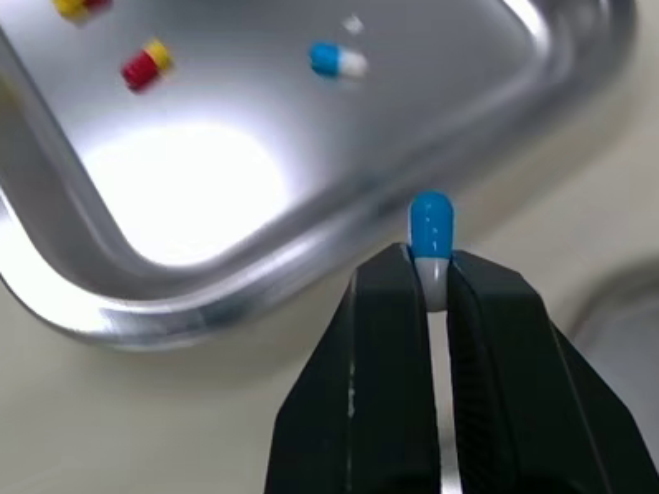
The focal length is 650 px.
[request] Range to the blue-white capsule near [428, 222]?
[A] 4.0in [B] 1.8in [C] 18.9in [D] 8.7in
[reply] A
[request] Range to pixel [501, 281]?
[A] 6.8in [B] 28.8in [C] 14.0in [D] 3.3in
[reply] D
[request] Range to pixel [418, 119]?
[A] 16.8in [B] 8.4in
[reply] B
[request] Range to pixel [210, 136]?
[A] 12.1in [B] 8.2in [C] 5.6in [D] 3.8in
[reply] B
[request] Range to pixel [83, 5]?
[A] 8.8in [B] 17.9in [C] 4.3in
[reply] A
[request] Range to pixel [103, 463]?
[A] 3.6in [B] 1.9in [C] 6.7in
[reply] C
